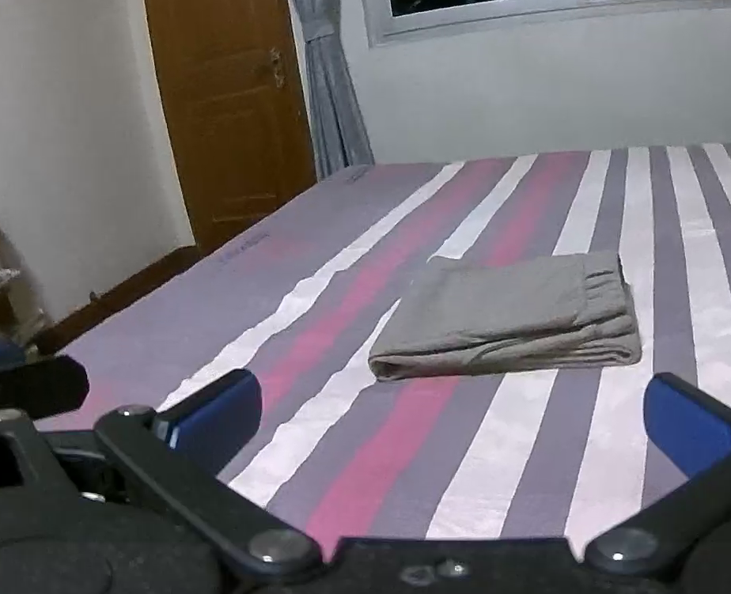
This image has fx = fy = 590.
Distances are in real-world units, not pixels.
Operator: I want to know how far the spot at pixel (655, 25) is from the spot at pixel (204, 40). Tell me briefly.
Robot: I get 6.5 ft.
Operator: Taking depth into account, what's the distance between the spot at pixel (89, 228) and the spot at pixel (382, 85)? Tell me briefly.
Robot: They're about 4.8 ft apart.
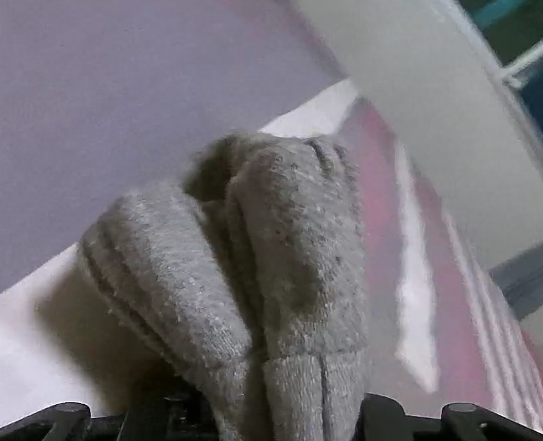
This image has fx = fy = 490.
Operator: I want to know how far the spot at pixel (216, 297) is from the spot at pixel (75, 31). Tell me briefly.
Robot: I get 0.7 ft.
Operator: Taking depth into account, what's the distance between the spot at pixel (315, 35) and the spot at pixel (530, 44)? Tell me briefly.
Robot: They're about 3.8 ft apart.
